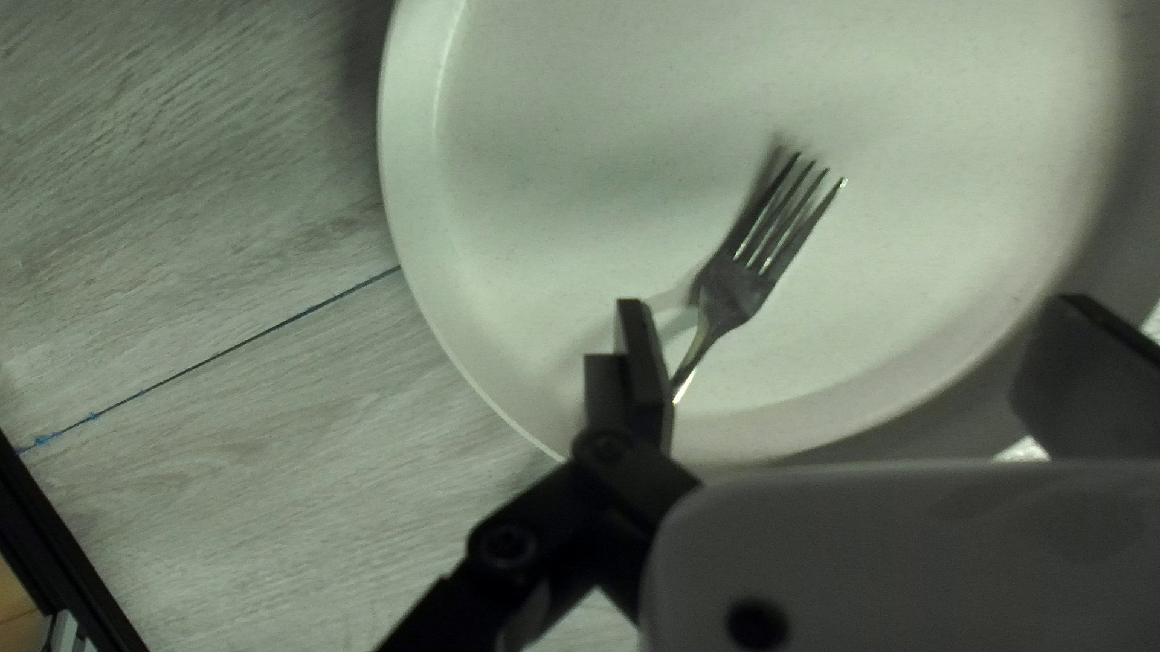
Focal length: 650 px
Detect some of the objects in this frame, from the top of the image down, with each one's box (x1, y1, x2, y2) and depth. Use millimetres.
- white plate: [379, 0, 1134, 465]; 236 mm
- silver metal fork: [672, 153, 846, 404]; 235 mm

